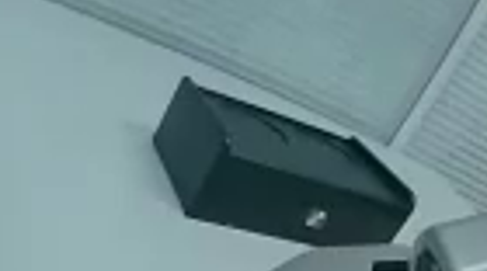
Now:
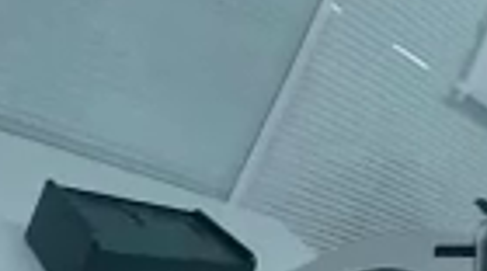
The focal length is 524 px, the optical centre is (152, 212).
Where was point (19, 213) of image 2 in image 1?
[147, 115]
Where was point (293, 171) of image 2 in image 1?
[466, 124]
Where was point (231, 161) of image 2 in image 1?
[398, 103]
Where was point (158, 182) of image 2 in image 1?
[316, 113]
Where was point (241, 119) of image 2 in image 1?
[410, 67]
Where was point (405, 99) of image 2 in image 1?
out of view
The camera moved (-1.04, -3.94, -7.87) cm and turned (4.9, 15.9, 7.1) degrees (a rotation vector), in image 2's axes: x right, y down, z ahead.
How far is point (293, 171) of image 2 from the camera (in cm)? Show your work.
Match in image 1: (466, 124)
Lens distortion: too large to triangulate
Depth by eye ~ 133.5 cm
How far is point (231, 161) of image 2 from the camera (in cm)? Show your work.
Match in image 1: (398, 103)
Lens distortion: too large to triangulate
Depth by eye ~ 126.7 cm
